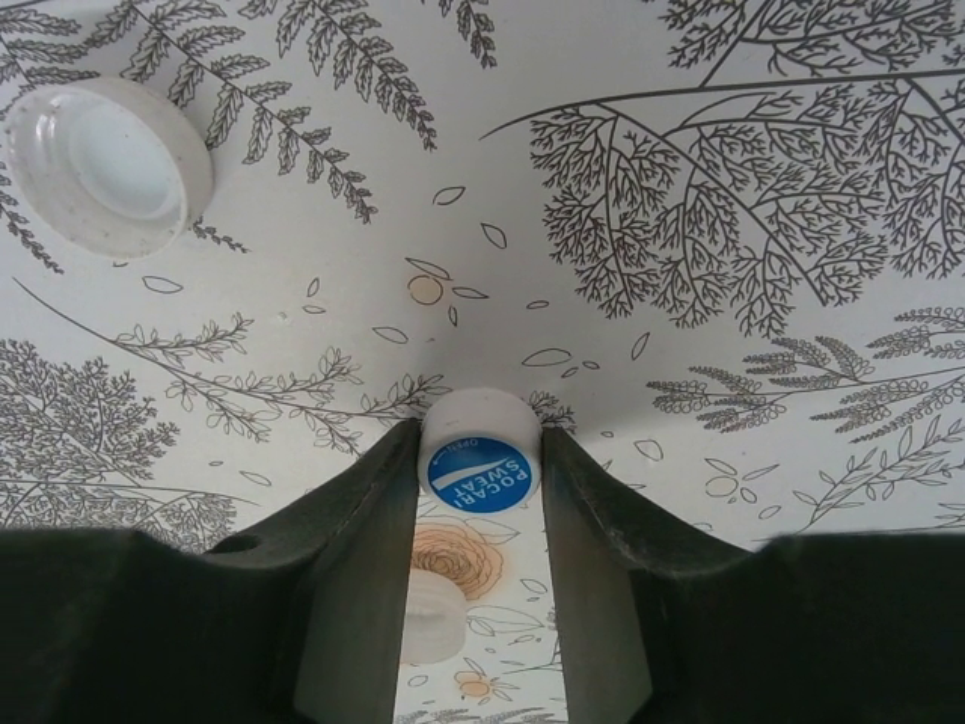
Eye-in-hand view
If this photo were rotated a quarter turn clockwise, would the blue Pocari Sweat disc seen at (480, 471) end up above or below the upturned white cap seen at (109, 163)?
below
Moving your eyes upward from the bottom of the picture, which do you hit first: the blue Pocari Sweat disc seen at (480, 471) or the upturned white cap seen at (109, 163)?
the blue Pocari Sweat disc
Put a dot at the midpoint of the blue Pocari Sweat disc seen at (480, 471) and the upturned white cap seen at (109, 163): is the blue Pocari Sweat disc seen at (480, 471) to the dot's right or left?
right
